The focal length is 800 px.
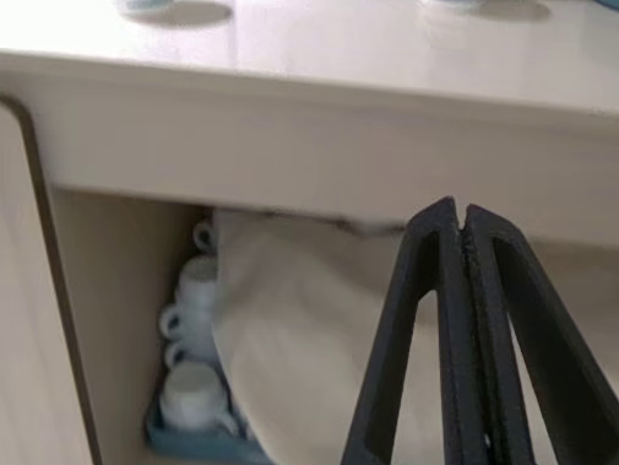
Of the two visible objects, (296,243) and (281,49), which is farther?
(296,243)

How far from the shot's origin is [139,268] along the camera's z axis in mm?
826

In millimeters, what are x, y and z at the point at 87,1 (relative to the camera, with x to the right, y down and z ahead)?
(-174, -183, 659)

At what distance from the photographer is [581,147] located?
20.36 inches

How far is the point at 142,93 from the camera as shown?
22.25 inches

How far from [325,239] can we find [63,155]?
1.096 feet

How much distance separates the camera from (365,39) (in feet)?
1.97

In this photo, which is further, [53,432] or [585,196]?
[53,432]

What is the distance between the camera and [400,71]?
0.55 m

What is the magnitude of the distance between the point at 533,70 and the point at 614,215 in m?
0.12

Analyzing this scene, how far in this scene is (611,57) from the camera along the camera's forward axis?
0.59 metres

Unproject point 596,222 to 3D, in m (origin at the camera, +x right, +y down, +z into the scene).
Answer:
(0.203, -0.008, 0.545)

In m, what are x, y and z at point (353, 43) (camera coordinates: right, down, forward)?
(0.034, -0.140, 0.593)

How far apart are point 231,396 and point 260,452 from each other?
0.07 metres

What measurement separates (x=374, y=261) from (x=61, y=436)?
0.35m

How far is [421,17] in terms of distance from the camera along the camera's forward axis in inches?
25.71

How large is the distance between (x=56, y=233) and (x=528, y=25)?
41.4 centimetres

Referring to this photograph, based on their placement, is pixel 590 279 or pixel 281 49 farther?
pixel 590 279

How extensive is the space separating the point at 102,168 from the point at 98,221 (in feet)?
0.42

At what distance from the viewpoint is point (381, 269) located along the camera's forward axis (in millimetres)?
850

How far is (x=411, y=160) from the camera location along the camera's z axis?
547 millimetres
